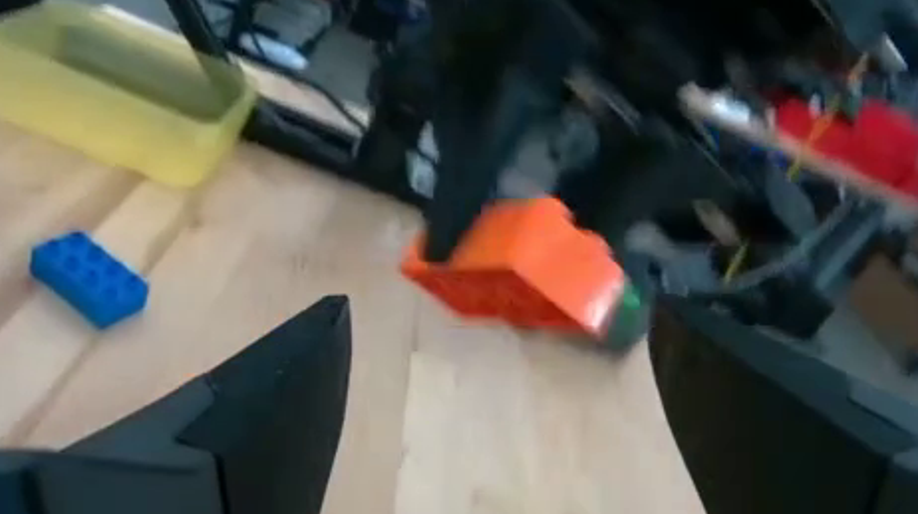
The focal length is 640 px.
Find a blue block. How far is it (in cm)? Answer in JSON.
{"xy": [78, 268], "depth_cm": 37.0}
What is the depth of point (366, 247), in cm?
54.2
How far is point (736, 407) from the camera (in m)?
0.080
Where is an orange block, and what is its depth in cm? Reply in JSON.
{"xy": [533, 274], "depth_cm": 15.2}
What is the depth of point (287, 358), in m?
0.080
